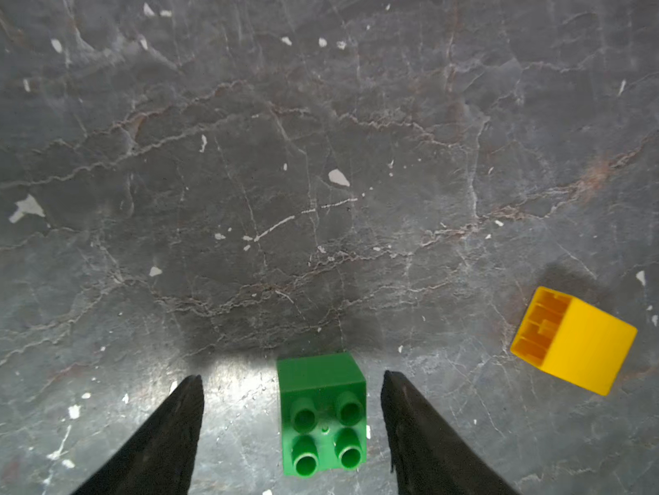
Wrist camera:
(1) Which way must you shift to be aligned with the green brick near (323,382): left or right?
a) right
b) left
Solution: a
